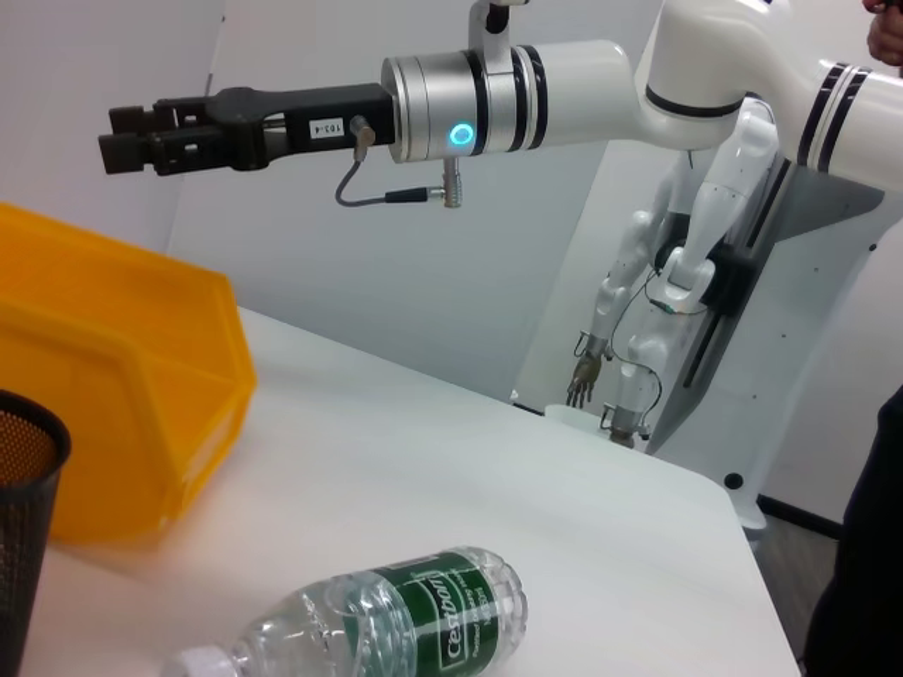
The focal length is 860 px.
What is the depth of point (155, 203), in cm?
79.8
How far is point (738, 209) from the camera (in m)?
1.800
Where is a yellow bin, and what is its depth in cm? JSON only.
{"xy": [113, 408], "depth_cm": 39.3}
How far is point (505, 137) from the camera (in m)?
0.524
